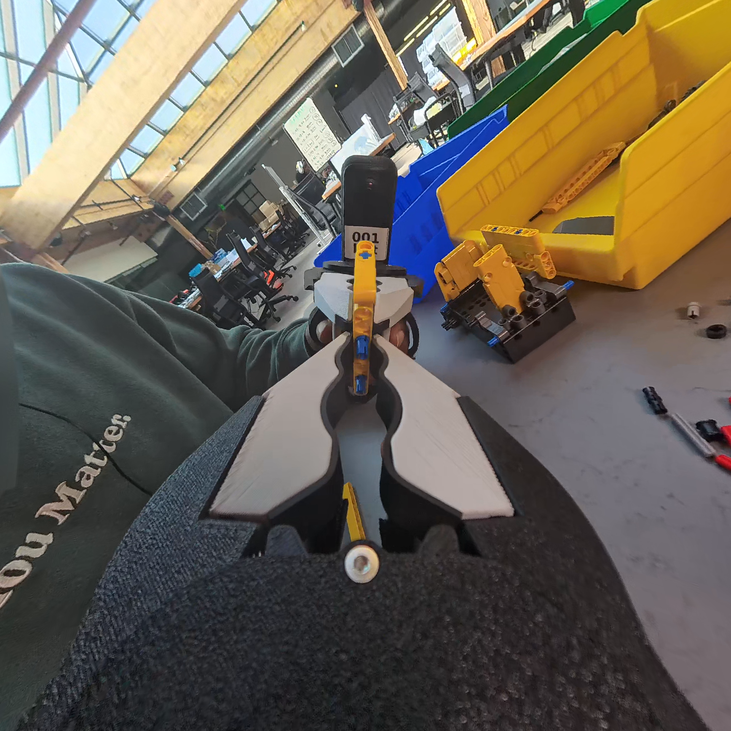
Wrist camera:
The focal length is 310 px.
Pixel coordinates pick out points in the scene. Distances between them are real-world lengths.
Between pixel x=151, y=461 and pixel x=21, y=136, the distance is 6.792 metres.
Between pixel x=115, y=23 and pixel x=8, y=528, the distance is 6.729 metres.
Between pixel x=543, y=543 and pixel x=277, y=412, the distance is 0.069 metres.
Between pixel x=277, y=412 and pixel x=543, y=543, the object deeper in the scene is pixel x=277, y=412.
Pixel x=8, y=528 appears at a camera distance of 0.170 metres.
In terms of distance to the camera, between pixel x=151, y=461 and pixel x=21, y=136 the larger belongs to pixel x=21, y=136.
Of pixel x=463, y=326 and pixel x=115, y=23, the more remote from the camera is pixel x=115, y=23.
